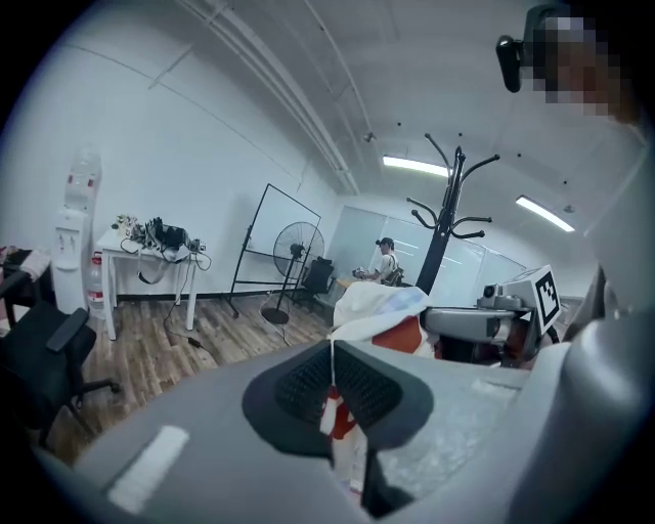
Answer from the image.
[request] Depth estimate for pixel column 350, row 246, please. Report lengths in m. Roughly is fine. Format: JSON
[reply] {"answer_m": 3.4}
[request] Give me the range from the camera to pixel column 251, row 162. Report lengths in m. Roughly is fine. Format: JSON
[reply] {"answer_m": 1.6}
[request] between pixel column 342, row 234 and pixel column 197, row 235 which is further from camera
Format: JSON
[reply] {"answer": "pixel column 342, row 234"}
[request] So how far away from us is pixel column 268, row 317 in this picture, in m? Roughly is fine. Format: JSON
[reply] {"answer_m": 2.0}
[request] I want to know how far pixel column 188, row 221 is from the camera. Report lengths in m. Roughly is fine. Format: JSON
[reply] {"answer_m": 1.3}
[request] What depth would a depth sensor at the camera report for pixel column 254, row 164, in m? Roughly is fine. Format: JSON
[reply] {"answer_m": 1.7}
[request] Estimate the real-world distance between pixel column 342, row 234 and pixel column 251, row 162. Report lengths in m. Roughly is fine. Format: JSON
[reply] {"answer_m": 2.4}
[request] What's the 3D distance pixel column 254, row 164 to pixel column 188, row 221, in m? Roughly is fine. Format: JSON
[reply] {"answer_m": 1.1}
